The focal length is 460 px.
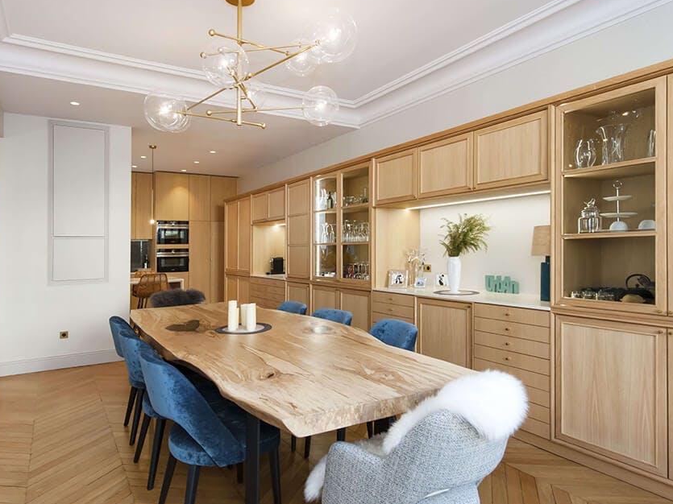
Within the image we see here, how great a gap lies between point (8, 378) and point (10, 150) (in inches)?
89.1

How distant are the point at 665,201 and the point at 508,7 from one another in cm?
159

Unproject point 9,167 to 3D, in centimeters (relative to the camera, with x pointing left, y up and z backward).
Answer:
(330, 85, -453)

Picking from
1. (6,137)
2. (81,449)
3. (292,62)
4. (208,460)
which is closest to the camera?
(208,460)

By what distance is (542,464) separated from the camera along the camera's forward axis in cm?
270

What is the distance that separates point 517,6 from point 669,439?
8.76 feet

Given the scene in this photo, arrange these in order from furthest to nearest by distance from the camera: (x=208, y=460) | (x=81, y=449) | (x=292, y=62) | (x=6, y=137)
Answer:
(x=6, y=137) > (x=81, y=449) > (x=292, y=62) > (x=208, y=460)

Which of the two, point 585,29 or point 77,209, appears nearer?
point 585,29

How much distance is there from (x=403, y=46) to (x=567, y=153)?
1.53 meters

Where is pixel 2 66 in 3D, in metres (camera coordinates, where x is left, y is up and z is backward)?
(2.59, 1.44, -3.50)

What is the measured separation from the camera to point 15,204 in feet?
14.9

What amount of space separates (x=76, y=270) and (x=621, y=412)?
4.99 metres

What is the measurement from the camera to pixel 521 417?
50.6 inches

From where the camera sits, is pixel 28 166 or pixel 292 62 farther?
pixel 28 166

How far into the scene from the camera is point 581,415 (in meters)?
2.66

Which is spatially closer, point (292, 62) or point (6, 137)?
point (292, 62)

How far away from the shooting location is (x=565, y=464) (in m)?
2.69

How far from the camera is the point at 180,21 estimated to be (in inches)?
125

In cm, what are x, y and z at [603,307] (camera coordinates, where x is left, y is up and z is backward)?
(-149, -31, -259)

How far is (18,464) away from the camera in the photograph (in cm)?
261

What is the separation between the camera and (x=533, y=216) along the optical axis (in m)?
3.51

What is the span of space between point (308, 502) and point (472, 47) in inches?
130

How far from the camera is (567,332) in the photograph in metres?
2.74
